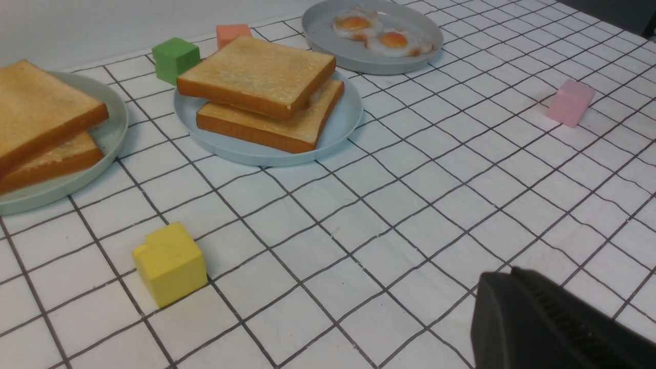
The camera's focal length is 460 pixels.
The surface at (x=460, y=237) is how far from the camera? 0.380 m
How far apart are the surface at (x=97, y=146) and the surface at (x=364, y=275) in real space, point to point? 0.246 m
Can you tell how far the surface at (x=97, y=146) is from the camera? 0.389 m
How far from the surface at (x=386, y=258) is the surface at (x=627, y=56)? 0.559 m
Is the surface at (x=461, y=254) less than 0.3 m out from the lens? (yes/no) no
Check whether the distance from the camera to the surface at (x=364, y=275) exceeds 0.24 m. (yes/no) yes
